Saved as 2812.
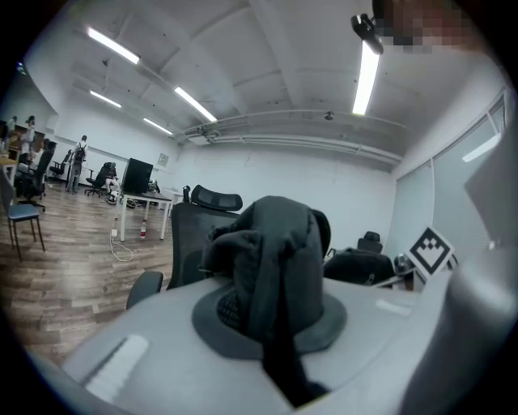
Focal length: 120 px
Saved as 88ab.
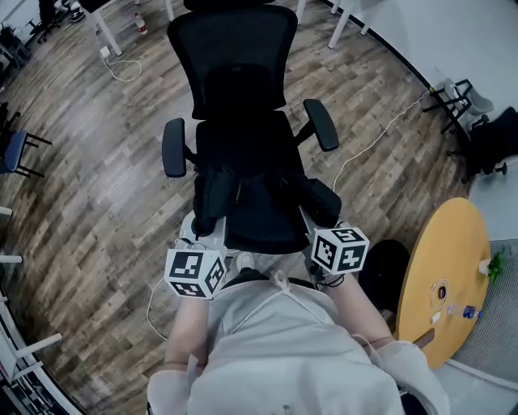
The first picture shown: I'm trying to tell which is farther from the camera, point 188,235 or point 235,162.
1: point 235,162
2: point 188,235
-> 1
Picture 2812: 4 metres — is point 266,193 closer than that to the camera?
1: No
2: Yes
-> 2
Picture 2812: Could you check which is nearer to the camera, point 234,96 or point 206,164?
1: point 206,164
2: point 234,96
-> 2
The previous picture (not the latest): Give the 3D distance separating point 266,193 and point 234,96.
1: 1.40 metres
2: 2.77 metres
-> 2
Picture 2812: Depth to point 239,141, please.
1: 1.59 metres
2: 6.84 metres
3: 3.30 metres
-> 3
